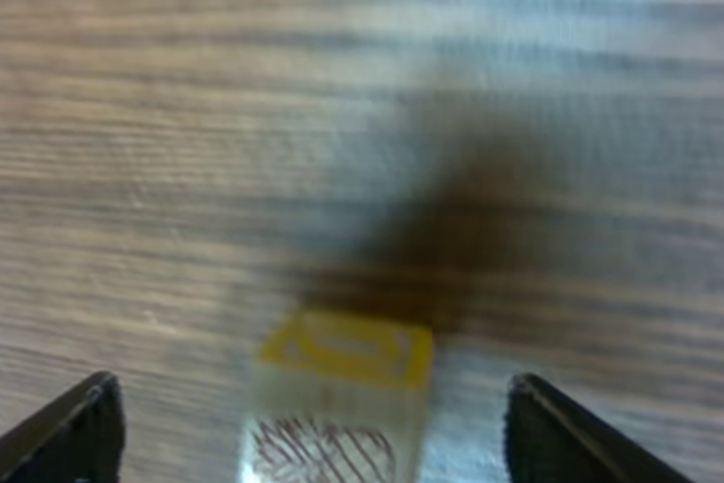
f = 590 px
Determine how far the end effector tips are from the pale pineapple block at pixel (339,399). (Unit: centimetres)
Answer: 0.5 cm
